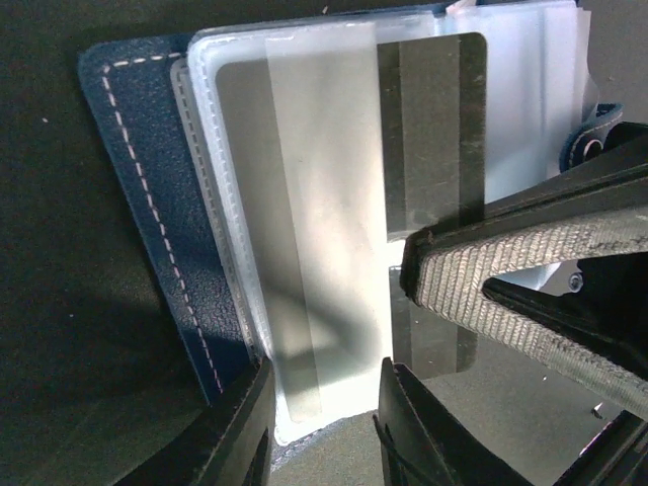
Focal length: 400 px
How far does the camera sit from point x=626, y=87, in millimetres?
about 175 mm

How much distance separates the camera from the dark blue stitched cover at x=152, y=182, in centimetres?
about 7.4 cm

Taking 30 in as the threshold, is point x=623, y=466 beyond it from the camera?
no

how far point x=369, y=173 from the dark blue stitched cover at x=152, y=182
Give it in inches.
about 1.7 in

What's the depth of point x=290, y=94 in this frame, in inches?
about 3.0 in

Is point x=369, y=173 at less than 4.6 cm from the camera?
no

